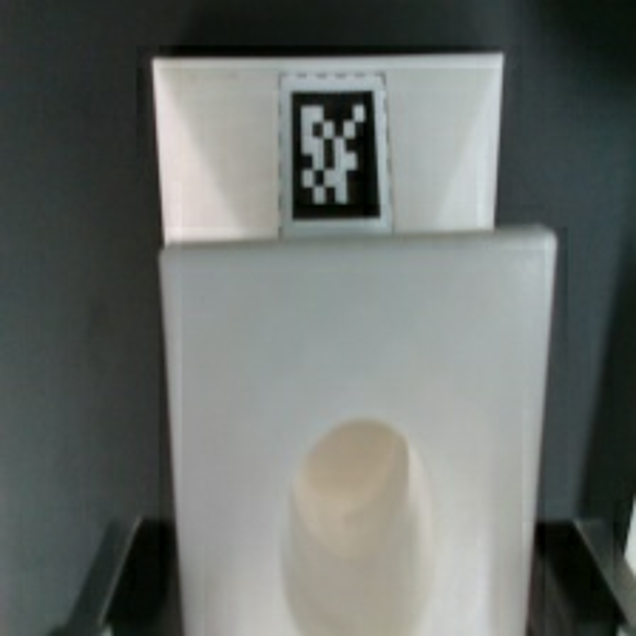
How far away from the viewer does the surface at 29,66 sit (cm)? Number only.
11.5

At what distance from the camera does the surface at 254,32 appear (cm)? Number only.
11.6

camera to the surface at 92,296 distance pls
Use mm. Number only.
125

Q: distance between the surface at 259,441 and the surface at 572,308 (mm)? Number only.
107

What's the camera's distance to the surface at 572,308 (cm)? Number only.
13.4

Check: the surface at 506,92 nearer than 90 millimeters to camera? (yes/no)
No

